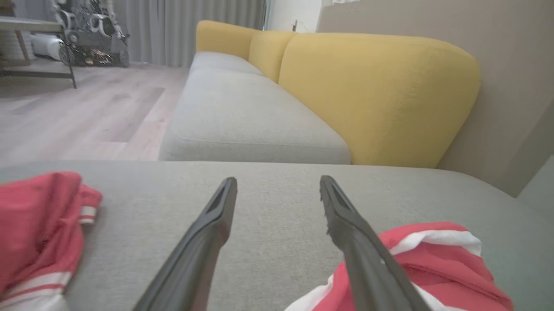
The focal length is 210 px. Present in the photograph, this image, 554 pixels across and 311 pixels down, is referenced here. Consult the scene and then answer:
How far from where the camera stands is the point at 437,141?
2.195 feet

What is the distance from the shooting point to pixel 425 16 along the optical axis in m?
0.822

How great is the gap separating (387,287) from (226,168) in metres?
0.339

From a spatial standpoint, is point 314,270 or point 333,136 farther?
point 333,136

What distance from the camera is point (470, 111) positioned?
666 mm

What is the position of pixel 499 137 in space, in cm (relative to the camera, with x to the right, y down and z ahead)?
(66.4, -8.2, 60.2)

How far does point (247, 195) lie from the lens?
301 mm

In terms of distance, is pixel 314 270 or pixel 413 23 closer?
pixel 314 270

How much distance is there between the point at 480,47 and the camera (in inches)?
25.42

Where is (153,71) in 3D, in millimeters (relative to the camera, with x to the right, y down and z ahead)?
(-1548, -1171, 2603)

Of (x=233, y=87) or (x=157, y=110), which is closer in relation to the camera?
(x=233, y=87)

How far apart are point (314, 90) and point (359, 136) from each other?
1.370ft

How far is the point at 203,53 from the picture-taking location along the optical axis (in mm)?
2209

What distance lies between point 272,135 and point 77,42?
9.775 ft

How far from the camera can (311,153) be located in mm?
622

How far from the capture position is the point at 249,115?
648 mm

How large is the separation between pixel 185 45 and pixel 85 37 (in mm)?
1207
